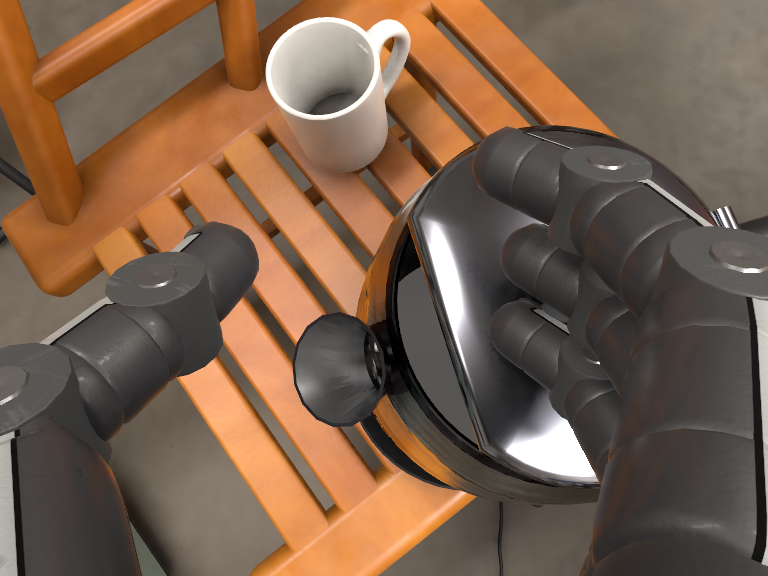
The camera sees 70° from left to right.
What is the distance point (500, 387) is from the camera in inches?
5.89

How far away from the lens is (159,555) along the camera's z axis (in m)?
0.817

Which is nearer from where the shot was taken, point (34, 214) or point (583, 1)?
point (34, 214)

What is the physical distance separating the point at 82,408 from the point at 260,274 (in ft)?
1.200

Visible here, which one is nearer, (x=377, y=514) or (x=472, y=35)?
(x=377, y=514)

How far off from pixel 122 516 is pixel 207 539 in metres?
0.845

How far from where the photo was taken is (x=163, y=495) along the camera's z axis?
0.834 metres

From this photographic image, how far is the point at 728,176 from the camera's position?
85.6cm

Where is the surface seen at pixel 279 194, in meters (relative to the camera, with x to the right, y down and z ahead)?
(-0.089, -0.079, 0.465)

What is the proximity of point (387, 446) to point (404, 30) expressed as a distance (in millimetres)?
304

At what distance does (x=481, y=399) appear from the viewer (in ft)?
0.492

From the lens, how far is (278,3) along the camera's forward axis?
997 millimetres

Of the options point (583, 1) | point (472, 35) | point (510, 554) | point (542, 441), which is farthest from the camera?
point (583, 1)

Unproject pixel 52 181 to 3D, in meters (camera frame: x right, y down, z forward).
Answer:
(-0.270, -0.087, 0.446)

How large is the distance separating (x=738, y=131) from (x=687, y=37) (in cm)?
18.2

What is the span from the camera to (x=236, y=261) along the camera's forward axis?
12.4 cm

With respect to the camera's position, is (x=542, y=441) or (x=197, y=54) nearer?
(x=542, y=441)

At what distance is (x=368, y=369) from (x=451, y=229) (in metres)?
0.071

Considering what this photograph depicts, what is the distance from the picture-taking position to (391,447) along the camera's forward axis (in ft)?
1.294

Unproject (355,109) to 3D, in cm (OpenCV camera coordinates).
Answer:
(-1.9, -12.1, 37.1)

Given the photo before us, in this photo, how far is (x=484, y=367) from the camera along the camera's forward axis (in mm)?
151

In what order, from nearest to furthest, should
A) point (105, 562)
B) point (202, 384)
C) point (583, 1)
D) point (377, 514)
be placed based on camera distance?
1. point (105, 562)
2. point (377, 514)
3. point (202, 384)
4. point (583, 1)

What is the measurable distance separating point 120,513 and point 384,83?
42.4 cm
